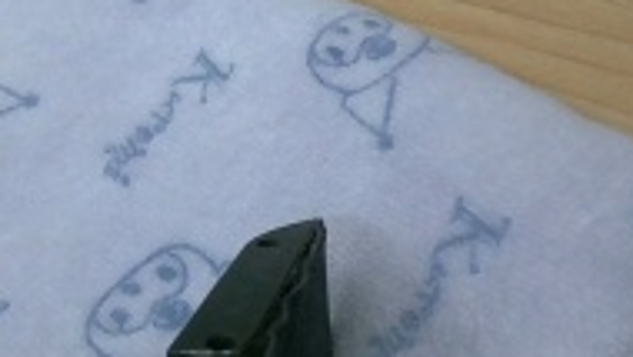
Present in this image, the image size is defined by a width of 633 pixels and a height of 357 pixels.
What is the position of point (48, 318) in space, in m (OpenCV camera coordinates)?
(-0.037, 0.020, 0.109)

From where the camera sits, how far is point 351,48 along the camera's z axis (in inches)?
4.52

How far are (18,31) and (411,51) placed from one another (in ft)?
0.240

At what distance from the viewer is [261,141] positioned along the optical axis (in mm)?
113

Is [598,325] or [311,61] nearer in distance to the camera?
[598,325]

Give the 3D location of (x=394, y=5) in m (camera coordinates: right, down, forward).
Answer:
(0.017, -0.037, 0.157)

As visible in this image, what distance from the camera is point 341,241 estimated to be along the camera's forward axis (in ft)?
0.324

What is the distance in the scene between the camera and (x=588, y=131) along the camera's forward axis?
93 millimetres

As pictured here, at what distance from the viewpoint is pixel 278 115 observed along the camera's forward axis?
11.4 centimetres

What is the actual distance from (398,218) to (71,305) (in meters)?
0.049

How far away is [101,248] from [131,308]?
0.039ft

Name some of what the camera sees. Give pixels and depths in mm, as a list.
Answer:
- towel (78, 145): 124 mm

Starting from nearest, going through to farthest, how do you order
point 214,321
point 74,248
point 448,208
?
1. point 214,321
2. point 448,208
3. point 74,248

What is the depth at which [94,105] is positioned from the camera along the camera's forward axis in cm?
12.8

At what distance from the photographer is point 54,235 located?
0.116 meters

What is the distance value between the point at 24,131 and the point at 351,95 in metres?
0.055

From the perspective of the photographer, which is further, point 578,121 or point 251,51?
point 251,51

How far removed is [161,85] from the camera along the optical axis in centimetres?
12.5
